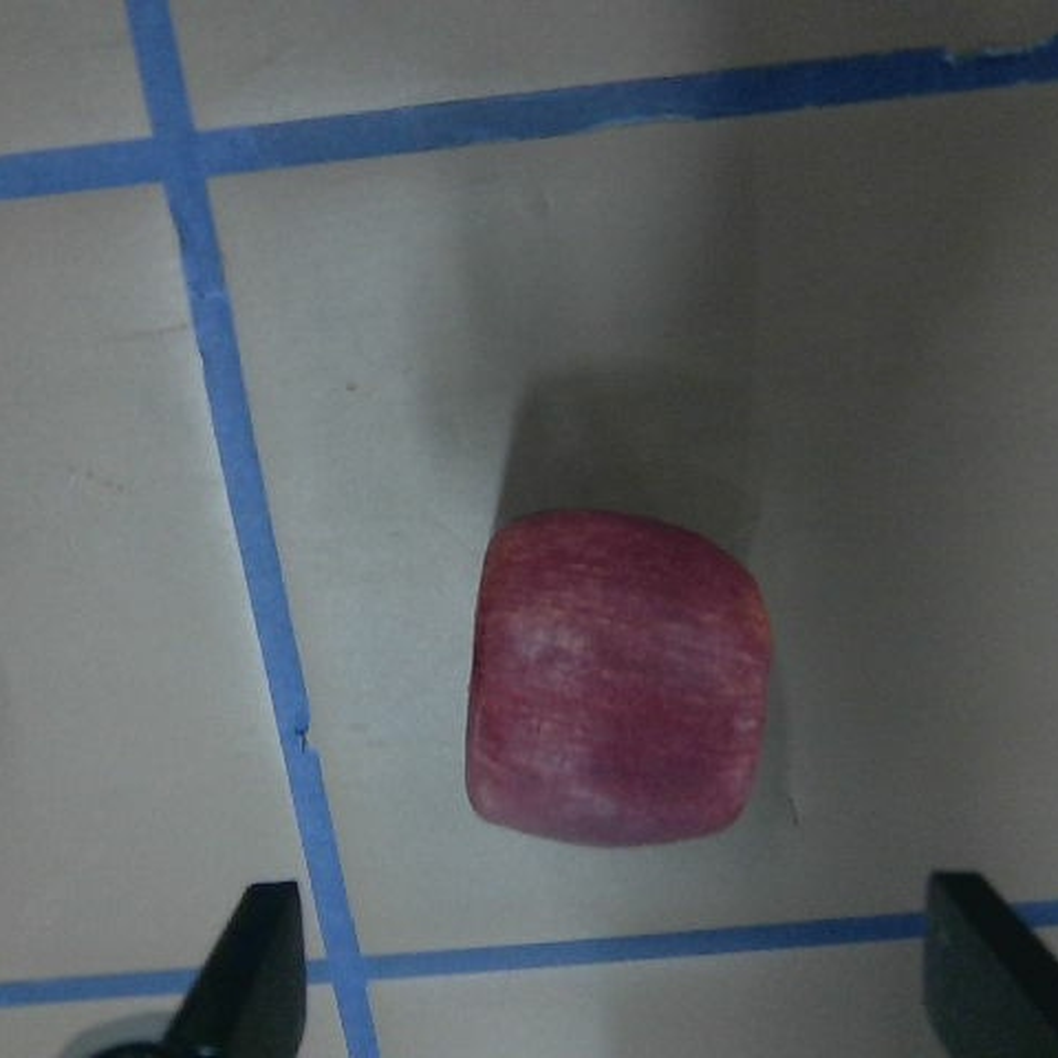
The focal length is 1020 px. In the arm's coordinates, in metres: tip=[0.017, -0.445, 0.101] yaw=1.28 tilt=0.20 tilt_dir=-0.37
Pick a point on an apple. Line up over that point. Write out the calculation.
Apple: at (622, 638)
Spot straight below the gripper: (593, 732)
Error right in the picture ≈ 0.006 m
Error up in the picture ≈ 0.018 m
Picture right, in the arm's axes = (cos(yaw), sin(yaw)) = (cos(1.28), sin(1.28)) = (0.287, 0.958)
Picture up, in the arm's axes = (-sin(yaw), cos(yaw)) = (-0.958, 0.287)
Move = error right × picture right + error up × picture up = 0.006 × (0.287, 0.958) + 0.018 × (-0.958, 0.287) = (-0.016, 0.011) m
Goal = tip + move = (0.017, -0.445) + (-0.016, 0.011) = (0.001, -0.434) m
Length of the move = √((-0.016)² + 0.011²) = 0.019 m
Lined up before moving (within 0.02 m)? 0.019 < 0.02, so yes
